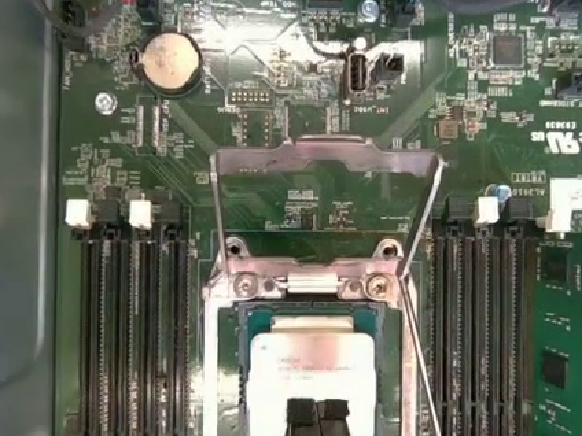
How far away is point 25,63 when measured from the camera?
0.172 m

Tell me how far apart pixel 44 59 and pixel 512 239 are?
17.5cm

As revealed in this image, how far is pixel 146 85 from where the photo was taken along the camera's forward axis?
19.4 centimetres

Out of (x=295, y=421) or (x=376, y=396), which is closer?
(x=295, y=421)

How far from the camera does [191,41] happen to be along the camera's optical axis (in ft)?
0.623

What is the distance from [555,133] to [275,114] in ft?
0.338

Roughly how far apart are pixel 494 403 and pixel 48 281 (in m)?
0.162

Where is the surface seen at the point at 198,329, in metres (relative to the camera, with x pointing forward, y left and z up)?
(0.193, 0.033, -0.039)

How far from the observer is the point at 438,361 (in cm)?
19.5

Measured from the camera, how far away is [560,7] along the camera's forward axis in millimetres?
196

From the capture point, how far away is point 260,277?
18.9 cm

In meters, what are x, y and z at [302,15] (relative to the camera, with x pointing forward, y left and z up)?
(0.197, -0.004, 0.074)

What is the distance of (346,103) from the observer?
0.197 metres

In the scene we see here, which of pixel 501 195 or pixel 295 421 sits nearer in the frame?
pixel 295 421

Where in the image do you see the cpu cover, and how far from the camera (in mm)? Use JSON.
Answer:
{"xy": [326, 155], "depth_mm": 140}

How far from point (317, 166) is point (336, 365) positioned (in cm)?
7.0

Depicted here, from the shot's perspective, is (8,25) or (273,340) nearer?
(8,25)

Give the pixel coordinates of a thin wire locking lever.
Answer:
(424, 379)

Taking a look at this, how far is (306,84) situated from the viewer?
19.7 centimetres
